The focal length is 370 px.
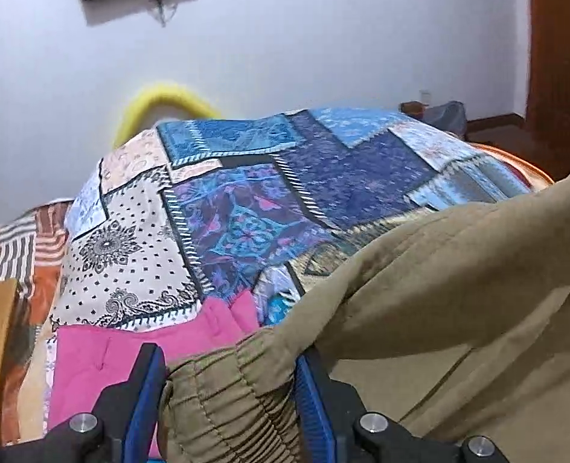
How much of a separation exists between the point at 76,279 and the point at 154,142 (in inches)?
11.83

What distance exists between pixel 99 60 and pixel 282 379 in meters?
1.39

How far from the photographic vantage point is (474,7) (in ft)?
5.18

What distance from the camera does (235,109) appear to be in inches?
57.05

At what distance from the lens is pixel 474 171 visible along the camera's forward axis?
20.38 inches

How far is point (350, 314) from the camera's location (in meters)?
0.14

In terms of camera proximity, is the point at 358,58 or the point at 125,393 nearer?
the point at 125,393

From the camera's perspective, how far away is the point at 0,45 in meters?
0.92

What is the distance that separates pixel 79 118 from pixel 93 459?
1441 millimetres

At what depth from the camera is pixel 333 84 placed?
1.56 metres

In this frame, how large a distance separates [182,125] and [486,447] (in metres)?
0.73

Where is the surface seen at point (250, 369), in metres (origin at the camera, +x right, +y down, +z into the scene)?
(-0.011, 0.045, 0.116)

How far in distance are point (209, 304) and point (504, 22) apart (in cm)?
237.6

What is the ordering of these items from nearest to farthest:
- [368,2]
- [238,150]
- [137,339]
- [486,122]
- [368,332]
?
[368,332] < [137,339] < [238,150] < [368,2] < [486,122]

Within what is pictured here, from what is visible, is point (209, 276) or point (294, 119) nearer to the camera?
point (209, 276)

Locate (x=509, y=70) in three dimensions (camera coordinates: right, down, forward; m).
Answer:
(1.479, -1.044, 1.909)

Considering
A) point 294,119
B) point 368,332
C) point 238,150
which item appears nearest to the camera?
point 368,332

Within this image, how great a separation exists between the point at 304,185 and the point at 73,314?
40.1cm

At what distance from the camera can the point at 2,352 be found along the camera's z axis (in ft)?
1.34

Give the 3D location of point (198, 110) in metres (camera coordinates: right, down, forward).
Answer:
(-0.326, -0.478, 1.371)

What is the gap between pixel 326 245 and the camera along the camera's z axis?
0.41 m

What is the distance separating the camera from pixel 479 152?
0.56 m

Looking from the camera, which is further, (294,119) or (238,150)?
(294,119)
